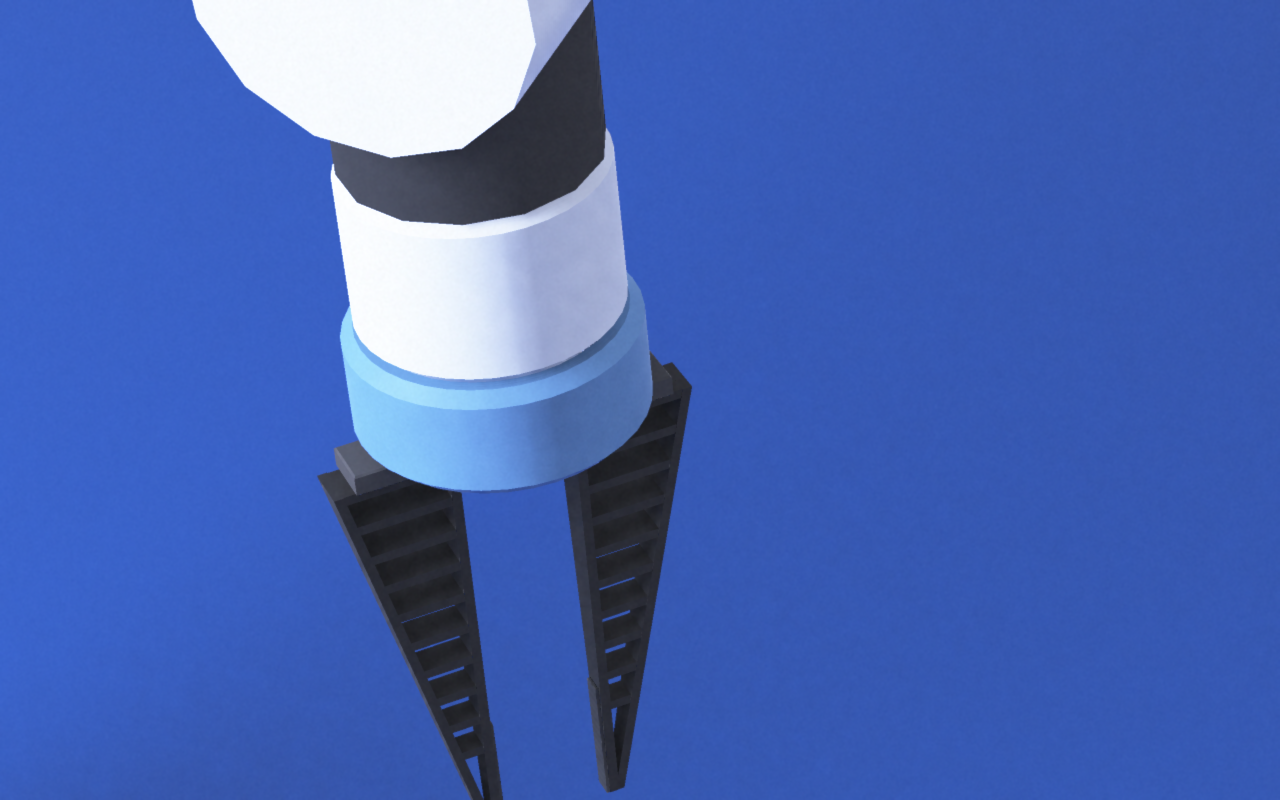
Prompt: Pixel (292, 757) is how far from the camera?
A: 1459 mm
B: 865 mm
C: 2463 mm
D: 512 mm
Response: A

Prompt: how much behind pixel (627, 636) is pixel (395, 665)
A: 471 mm
B: 237 mm
Response: A

Prompt: From the camera, how far is pixel (395, 588)?
A: 571 mm
B: 1708 mm
C: 987 mm
D: 330 mm
Response: C

Prompt: Which of pixel (300, 140) or pixel (382, 386) is the shorter distance from the camera?
A: pixel (300, 140)
B: pixel (382, 386)
Response: B

Prompt: distance from camera to pixel (595, 673)?
A: 622 mm
B: 2856 mm
C: 1034 mm
D: 1718 mm
Response: C

Prompt: Can you estimate how far pixel (595, 673) is from pixel (300, 140)?
A: 359 mm
B: 747 mm
C: 518 mm
D: 1079 mm
Response: B

Prompt: Distance from pixel (395, 588) to pixel (292, 757)?
A: 2699 mm
B: 1523 mm
C: 484 mm
D: 859 mm
Response: C

